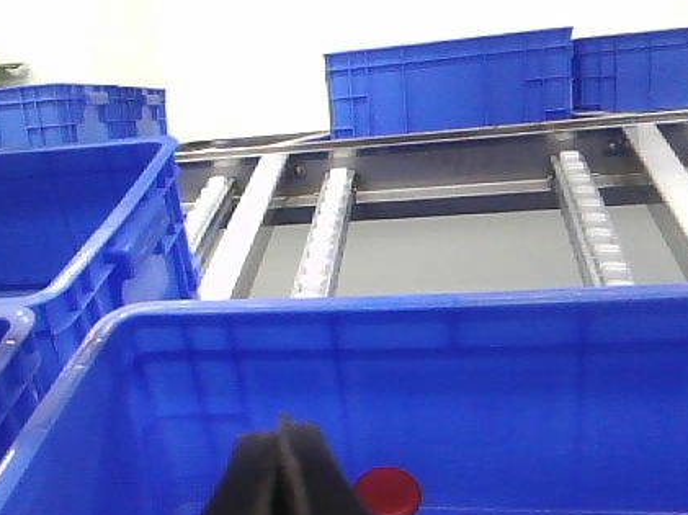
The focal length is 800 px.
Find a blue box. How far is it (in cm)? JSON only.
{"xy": [505, 79], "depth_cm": 144.6}
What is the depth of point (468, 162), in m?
1.121
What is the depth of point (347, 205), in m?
1.063
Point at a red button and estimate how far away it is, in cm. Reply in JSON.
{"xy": [389, 492], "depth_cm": 45.4}
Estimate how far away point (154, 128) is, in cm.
202.1
